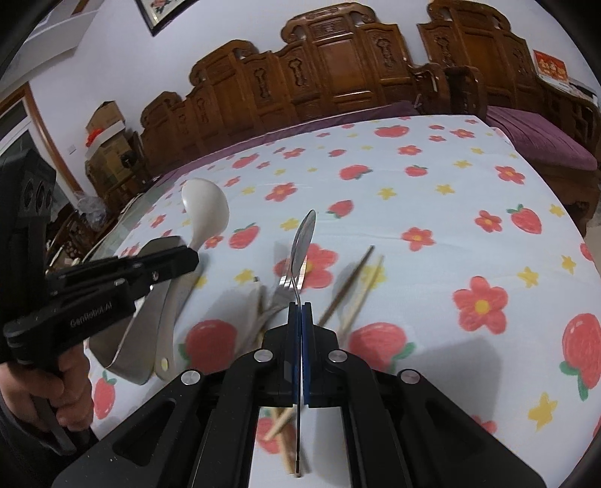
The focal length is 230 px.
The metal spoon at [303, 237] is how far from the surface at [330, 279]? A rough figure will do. 0.08 meters.
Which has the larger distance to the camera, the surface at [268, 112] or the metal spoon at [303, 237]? The surface at [268, 112].
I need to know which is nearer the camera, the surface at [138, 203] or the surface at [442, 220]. The surface at [442, 220].
